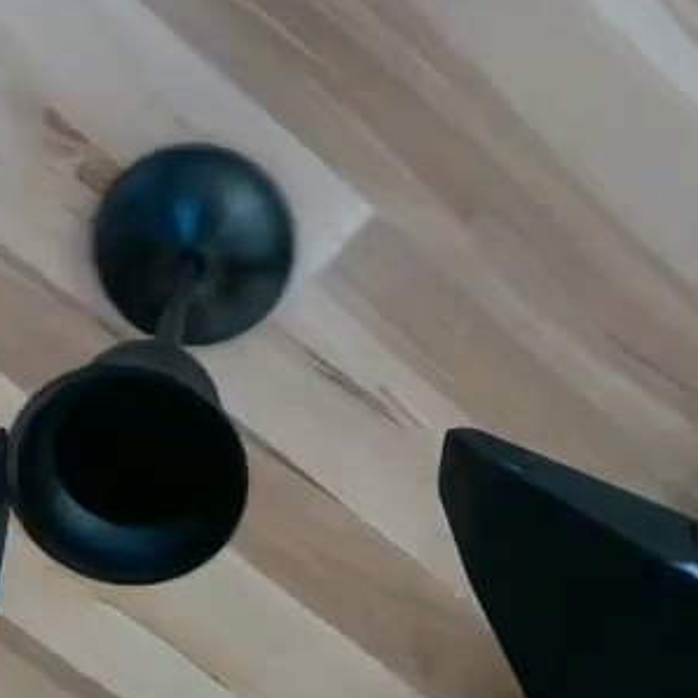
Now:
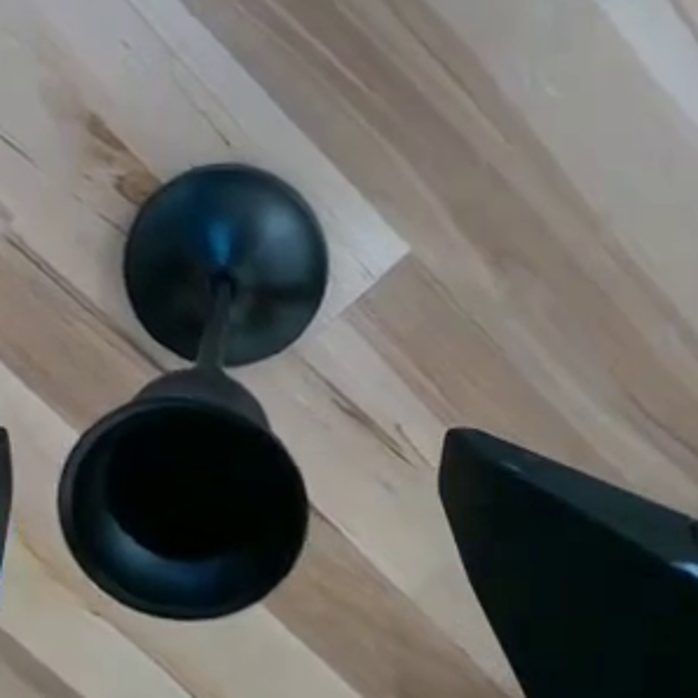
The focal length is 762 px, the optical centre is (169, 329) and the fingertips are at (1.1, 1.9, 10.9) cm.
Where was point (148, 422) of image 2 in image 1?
[88, 392]
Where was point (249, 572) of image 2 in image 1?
[199, 534]
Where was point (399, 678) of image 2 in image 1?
[411, 637]
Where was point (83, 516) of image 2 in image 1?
[30, 487]
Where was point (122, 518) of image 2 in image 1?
[72, 488]
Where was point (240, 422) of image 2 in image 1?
[171, 385]
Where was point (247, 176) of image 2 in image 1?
[206, 154]
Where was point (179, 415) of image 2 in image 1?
[116, 383]
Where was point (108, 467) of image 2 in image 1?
[55, 439]
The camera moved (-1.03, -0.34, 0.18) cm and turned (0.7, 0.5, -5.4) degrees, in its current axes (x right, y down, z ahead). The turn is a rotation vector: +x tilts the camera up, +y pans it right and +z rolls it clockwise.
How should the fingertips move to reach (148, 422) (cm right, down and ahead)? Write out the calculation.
Same point in image 1: (88, 392)
Lens distortion: small
Without the rotation = (88, 392) rotated by (-0.7, -0.5, 5.4) degrees = (75, 393)
Shift in x = 75 - 148 = -73 px
Pixels from centre = 75 - 169 = -94 px
Depth = (focal length × move right - pixels from centre × move ahead) / shift = (762 × (-1.03) - (-94) × 0.18) / (-73) = (-784.86 - (-16.92)) / (-73) = -767.94 / (-73) = 10.5 cm
Right of the camera = (x - centre x) × depth / focal length = (148 - 169) × 10.5 / 762 = -0.3 cm
Down from the camera = (y - centre y) × depth / focal length = (422 - 329) × 10.5 / 762 = 1.3 cm
Offset = (right, down, depth) - fingertips = (-0.3, 1.3, 10.5) - (1.1, 1.9, 10.9) = (-1.4, -0.6, -0.4) cm
Would closing now pinch that exact spot? yes
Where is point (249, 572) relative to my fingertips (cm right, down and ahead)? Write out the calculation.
Same point in image 1: (199, 534)
Lens distortion: small
Without the rotation = (199, 534) rotated by (-0.7, -0.5, 5.4) degrees = (173, 546)
Shift in x = 173 - 249 = -76 px
Pixels from centre = 173 - 169 = 4 px
Depth = (focal length × move right - pixels from centre × move ahead) / shift = (762 × (-1.03) - 4 × 0.18) / (-76) = (-784.86 - 0.72) / (-76) = -785.58 / (-76) = 10.3 cm
Right of the camera = (x - centre x) × depth / focal length = (249 - 169) × 10.3 / 762 = 1.1 cm
Down from the camera = (y - centre y) × depth / focal length = (572 - 329) × 10.3 / 762 = 3.3 cm
Offset = (right, down, depth) - fingertips = (1.1, 3.3, 10.3) - (1.1, 1.9, 10.9) = (0.0, 1.4, -0.6) cm
Would closing now pinch that exact spot? maybe
